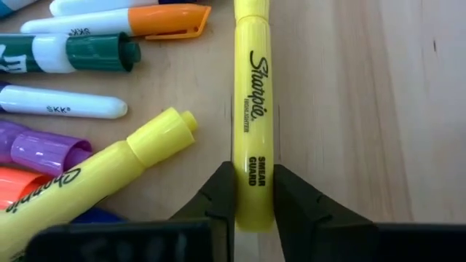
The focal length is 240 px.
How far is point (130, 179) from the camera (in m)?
0.095
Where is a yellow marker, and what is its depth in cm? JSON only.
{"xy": [49, 207], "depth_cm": 8.2}
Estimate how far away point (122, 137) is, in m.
0.110
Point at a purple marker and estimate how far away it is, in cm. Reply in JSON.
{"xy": [49, 152], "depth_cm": 9.4}
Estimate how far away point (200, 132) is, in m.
0.112
